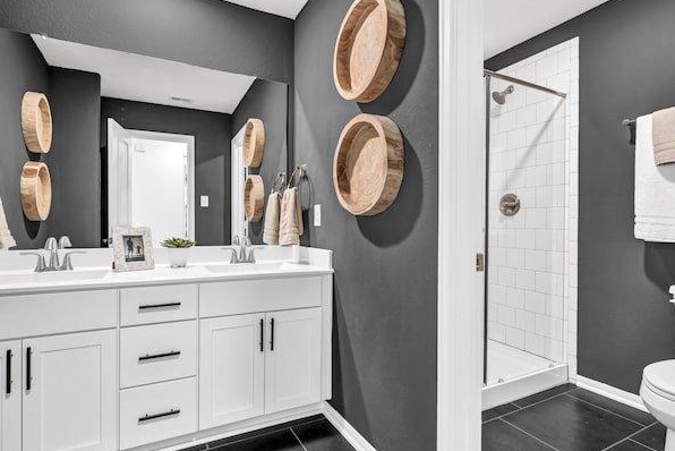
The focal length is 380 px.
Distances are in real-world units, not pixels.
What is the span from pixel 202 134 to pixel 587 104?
254 cm

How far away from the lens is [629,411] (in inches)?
88.9

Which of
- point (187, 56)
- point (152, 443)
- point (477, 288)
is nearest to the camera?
point (477, 288)

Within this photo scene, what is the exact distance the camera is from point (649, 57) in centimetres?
230

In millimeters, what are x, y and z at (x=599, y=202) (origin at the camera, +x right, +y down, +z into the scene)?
(1717, -152, 2560)

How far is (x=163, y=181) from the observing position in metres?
2.24

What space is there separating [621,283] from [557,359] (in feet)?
2.27

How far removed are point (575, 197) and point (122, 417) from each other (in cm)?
296

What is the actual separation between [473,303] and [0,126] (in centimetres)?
226

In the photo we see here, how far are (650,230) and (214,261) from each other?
8.26ft

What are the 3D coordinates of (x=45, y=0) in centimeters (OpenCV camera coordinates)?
(-148, -114, 191)

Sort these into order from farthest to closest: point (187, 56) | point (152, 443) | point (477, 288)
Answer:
point (187, 56)
point (152, 443)
point (477, 288)

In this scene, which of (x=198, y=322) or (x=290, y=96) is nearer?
(x=198, y=322)

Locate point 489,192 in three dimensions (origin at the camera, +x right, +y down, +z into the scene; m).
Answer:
(1.09, -0.24, 2.78)

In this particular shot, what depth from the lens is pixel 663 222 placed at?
6.95 feet

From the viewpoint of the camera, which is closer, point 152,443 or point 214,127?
point 152,443

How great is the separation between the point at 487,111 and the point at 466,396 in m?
1.96

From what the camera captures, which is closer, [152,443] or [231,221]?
[152,443]

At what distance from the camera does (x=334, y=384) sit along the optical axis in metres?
2.08

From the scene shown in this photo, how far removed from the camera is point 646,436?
1.99 meters

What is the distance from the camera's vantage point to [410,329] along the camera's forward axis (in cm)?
154

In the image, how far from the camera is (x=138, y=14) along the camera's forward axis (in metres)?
2.13

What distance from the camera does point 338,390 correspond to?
2044mm
